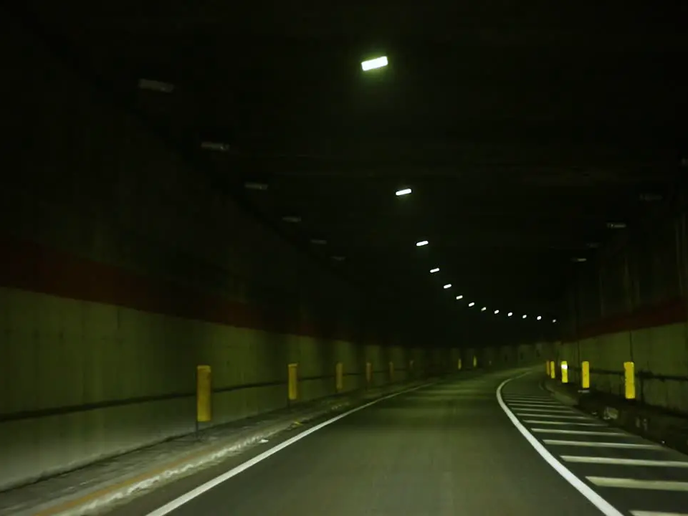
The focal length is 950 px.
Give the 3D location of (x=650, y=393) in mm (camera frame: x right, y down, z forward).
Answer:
(10294, 4563, 31893)

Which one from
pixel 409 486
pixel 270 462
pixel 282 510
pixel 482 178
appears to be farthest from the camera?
pixel 482 178

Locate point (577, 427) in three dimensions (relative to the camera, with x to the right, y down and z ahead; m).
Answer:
(6.43, 4.66, 26.12)

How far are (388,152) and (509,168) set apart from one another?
3.35 metres

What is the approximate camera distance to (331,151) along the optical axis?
2141cm

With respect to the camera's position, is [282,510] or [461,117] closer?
[282,510]

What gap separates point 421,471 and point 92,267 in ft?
21.1

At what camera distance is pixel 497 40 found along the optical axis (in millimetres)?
13868

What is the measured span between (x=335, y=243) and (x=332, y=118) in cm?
1950

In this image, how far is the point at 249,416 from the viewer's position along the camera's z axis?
2847cm

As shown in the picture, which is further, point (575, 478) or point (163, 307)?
point (163, 307)

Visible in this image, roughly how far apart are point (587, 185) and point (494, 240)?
11016mm

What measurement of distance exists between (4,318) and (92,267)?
11.4ft

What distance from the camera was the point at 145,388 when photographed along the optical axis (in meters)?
18.9

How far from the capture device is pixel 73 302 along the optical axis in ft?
49.4

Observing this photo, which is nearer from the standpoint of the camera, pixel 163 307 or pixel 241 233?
pixel 163 307

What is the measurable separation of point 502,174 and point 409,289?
38.6 m

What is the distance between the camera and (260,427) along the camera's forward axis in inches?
950

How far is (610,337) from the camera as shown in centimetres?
4210

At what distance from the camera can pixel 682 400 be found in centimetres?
2678

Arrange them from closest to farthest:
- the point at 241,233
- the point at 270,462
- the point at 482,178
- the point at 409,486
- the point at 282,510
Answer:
the point at 282,510 → the point at 409,486 → the point at 270,462 → the point at 482,178 → the point at 241,233

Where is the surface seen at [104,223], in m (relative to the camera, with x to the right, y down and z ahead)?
(-4.17, -0.61, 16.62)

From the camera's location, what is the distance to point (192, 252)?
900 inches
